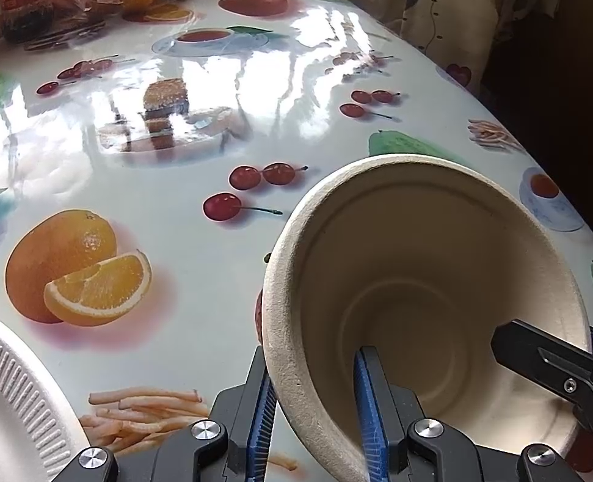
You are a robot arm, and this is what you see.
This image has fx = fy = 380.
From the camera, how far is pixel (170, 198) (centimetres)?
Approximately 19.4 centimetres.
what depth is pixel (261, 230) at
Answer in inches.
Approximately 7.6 inches.
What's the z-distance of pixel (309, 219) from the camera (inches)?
Approximately 4.5 inches.
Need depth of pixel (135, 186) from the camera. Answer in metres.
Approximately 0.194 metres.
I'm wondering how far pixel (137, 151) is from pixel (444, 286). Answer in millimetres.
Approximately 187 millimetres.
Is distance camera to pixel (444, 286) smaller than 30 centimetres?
Yes.
